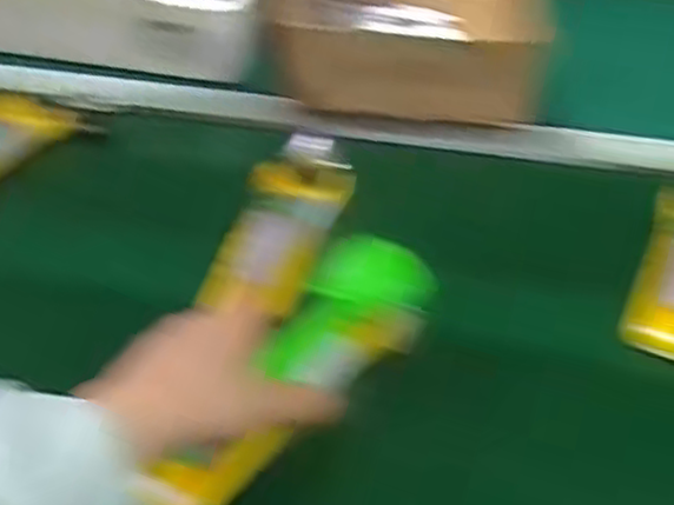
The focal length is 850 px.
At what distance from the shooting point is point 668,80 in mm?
1102

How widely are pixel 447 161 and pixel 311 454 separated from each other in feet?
0.816

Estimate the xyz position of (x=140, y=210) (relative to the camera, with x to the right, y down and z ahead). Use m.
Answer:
(-0.200, -0.043, 0.865)

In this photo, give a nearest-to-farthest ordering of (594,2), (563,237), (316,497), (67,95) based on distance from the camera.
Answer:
(316,497) → (563,237) → (67,95) → (594,2)

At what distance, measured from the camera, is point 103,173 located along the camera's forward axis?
82.5 cm

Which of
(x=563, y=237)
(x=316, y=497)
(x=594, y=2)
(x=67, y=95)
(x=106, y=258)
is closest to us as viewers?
(x=316, y=497)

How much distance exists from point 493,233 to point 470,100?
0.573 feet

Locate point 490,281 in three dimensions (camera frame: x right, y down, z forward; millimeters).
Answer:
(103, 20, 572)

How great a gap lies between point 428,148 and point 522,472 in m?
0.259

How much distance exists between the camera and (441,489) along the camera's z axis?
539 mm

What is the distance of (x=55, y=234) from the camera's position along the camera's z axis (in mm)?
807

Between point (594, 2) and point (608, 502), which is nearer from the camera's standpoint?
point (608, 502)

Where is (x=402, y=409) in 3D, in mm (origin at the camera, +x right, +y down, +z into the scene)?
(42, 101, 549)

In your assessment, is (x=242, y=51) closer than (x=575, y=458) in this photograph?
No

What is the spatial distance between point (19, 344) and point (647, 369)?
557 millimetres

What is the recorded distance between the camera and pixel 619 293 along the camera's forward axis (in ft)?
1.864

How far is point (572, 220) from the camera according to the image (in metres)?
0.597

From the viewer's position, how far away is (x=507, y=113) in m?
0.730

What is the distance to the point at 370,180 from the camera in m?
0.636

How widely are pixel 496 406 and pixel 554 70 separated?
27.08 inches

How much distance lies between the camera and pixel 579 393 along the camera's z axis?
55.1cm

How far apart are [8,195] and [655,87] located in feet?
2.641
